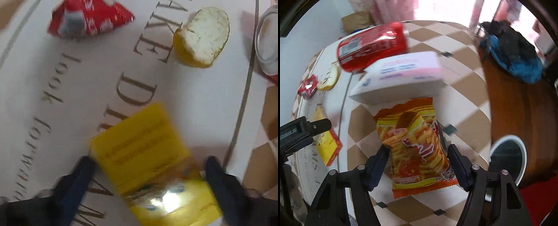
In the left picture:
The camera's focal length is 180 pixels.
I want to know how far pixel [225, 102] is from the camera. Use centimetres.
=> 10.4
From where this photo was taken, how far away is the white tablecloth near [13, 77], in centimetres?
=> 10.5
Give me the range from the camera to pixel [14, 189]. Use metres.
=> 0.097
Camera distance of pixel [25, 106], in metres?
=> 0.102
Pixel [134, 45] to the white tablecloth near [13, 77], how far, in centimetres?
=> 9.4
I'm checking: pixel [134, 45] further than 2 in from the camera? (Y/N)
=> Y
